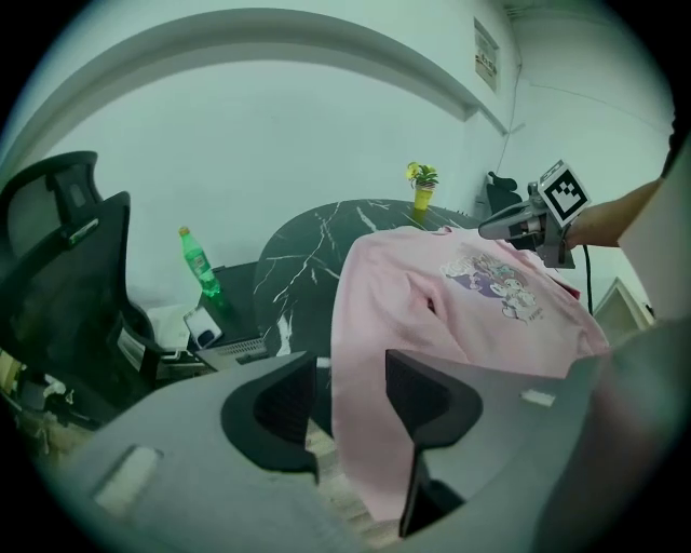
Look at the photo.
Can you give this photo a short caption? A wide-angle gripper view of a room where a second hand-held gripper is in use.
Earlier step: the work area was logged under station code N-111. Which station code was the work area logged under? The work area was logged under station code N-111.
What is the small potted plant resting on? The potted plant is on the dark marble-patterned table.
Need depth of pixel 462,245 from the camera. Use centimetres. 31.5 cm
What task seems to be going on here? Handling or folding clothing
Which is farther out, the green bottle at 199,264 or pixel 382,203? Pixel 382,203
